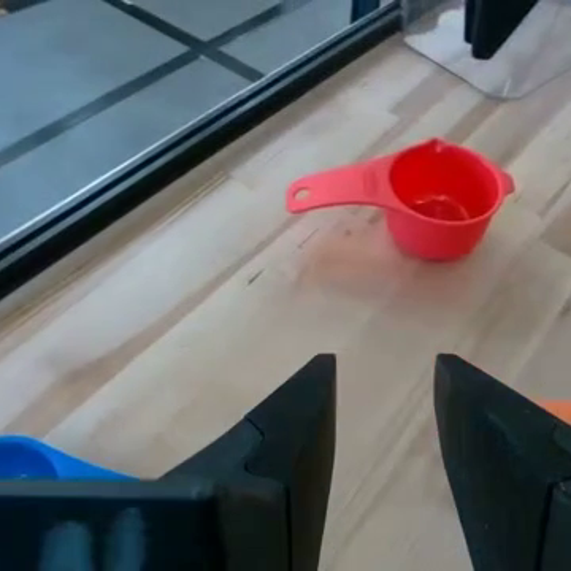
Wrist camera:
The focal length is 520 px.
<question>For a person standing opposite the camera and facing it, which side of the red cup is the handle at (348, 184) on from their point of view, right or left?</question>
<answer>right</answer>
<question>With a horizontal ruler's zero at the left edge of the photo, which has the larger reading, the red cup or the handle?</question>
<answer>the red cup</answer>
